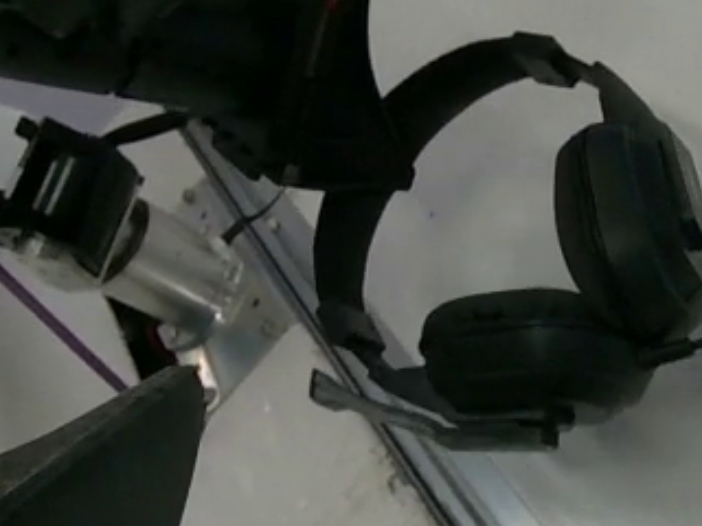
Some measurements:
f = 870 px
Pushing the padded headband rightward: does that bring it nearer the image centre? no
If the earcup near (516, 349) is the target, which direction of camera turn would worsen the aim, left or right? left
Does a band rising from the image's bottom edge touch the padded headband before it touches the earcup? no
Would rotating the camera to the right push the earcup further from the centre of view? no
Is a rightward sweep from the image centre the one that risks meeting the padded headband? yes
